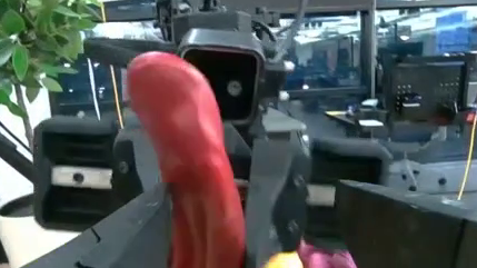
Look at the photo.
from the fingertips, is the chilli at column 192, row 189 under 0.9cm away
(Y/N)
N

